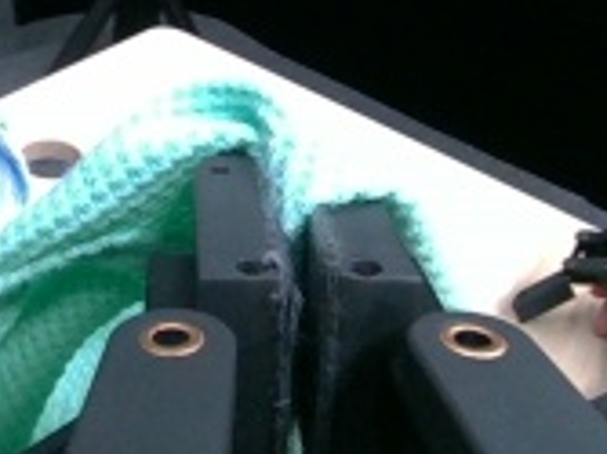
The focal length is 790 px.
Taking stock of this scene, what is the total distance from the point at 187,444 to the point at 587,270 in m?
0.512

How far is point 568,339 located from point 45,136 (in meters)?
0.405

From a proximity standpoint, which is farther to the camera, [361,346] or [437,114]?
[437,114]

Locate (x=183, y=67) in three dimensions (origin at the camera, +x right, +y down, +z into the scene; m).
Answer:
(-0.113, -0.149, 0.719)

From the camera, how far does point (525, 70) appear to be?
154.5cm

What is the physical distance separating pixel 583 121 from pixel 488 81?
0.620 ft

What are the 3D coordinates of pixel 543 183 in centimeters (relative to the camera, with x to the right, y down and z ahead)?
(46.7, -9.0, 163.3)

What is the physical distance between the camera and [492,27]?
1.535 metres

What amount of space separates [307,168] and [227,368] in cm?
3.6

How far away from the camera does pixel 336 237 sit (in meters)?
0.087

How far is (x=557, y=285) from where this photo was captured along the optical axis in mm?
542

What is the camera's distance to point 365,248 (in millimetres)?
85

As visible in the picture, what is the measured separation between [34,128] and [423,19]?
3.779 feet

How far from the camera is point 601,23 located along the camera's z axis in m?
1.427

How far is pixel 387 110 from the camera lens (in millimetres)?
1760

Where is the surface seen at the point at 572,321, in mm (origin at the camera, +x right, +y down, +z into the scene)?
(181, 63, 573)

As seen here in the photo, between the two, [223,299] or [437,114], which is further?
[437,114]

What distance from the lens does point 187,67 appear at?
72.0 centimetres

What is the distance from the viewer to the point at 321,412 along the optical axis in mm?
83

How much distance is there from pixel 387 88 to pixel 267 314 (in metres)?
1.688
